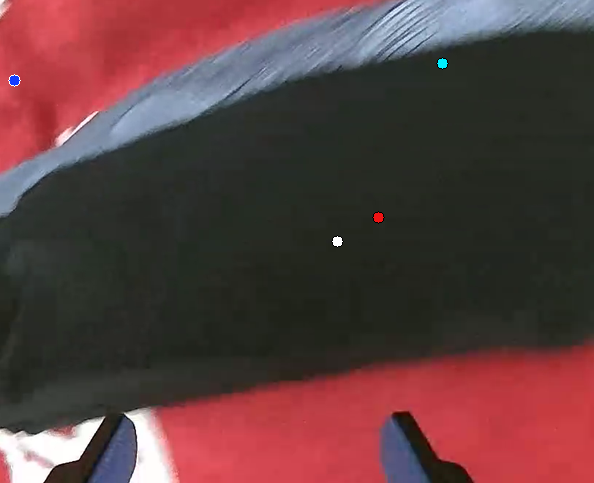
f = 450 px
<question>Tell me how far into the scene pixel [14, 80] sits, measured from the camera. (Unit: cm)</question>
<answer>That's 29.7 centimeters.</answer>
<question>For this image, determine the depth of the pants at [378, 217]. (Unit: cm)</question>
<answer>21.3 centimeters from the camera.</answer>
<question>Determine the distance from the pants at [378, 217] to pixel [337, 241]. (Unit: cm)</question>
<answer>Somewhere around 2.3 centimeters.</answer>
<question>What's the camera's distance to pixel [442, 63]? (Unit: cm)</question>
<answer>Its depth is about 21.7 centimeters.</answer>
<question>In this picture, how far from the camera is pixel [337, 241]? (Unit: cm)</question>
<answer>The camera is 21.8 centimeters from pixel [337, 241].</answer>
